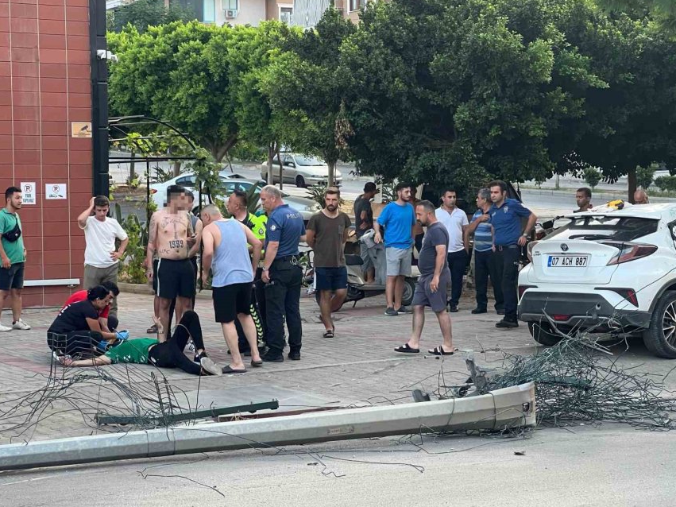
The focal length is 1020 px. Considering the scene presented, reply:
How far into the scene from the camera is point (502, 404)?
7379 millimetres

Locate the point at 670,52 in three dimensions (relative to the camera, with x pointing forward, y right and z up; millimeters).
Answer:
(17420, 5678, 3435)

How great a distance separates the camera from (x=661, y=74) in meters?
17.6

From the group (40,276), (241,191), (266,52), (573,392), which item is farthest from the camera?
(266,52)

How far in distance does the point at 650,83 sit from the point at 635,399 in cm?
1040

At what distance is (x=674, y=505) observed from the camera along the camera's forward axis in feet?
18.7

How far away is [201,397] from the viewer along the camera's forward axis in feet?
28.6

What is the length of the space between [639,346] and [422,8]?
805cm

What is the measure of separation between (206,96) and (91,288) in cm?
2863

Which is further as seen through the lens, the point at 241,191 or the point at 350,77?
the point at 350,77

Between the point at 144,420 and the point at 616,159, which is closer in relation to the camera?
the point at 144,420

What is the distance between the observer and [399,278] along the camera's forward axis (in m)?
14.2

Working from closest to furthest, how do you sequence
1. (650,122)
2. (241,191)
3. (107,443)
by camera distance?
(107,443)
(241,191)
(650,122)

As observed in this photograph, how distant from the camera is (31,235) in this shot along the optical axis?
14.3 meters

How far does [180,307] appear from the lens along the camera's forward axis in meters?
11.0

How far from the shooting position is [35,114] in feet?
46.8

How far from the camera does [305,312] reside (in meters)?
14.6

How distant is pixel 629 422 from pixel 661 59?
435 inches

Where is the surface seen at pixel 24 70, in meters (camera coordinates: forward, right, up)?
(14.21, -4.36, 2.55)

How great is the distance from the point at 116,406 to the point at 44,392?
583mm

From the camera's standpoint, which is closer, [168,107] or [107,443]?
[107,443]

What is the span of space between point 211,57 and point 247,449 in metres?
32.2

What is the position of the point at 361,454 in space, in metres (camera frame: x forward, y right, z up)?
(7.11, 0.17, -1.39)
